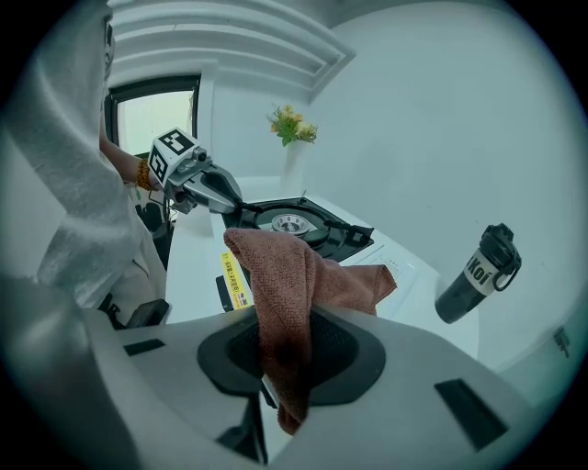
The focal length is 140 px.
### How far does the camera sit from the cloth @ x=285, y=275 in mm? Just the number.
78

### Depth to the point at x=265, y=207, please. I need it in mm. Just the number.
272

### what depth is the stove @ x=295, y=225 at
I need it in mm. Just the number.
251

